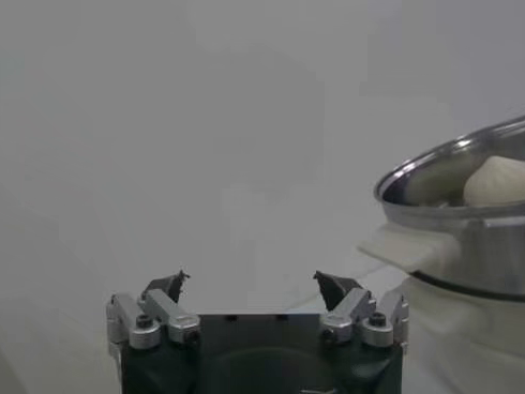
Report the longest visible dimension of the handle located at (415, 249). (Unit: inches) about 2.9 inches
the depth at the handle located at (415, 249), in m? about 0.268 meters
